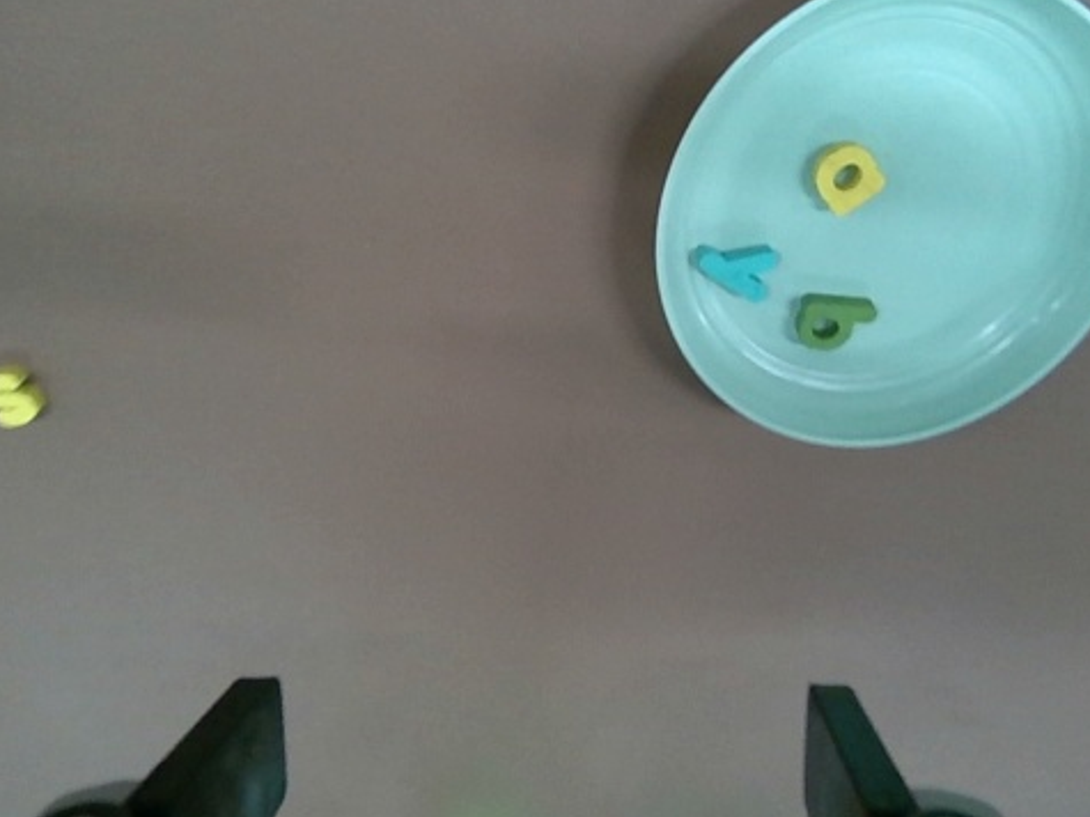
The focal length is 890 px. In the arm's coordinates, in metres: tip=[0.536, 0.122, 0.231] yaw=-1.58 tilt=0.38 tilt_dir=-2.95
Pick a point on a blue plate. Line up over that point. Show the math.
Blue plate: pixel (997, 102)
Spot straight below the gripper: (533, 260)
Gap right in the picture ≈ 0.183 m
Gap up in the picture ≈ 0.062 m
Picture right, in the arm's axes = (cos(yaw), sin(yaw)) = (cos(-1.58), sin(-1.58)) = (-0.009, -1.000)
Picture up, in the arm's axes = (-sin(yaw), cos(yaw)) = (1.000, -0.009)
Move = gap right × picture right + gap up × picture up = 0.183 × (-0.009, -1.000) + 0.062 × (1.000, -0.009) = (0.060, -0.184) m
New position = tip + move = (0.536, 0.122) + (0.060, -0.184) = (0.596, -0.062) m
Length of the move = √(0.060² + (-0.184)²) = 0.194 m
Lined up before moving (within 0.02 m)? 0.194 ≥ 0.02, so no
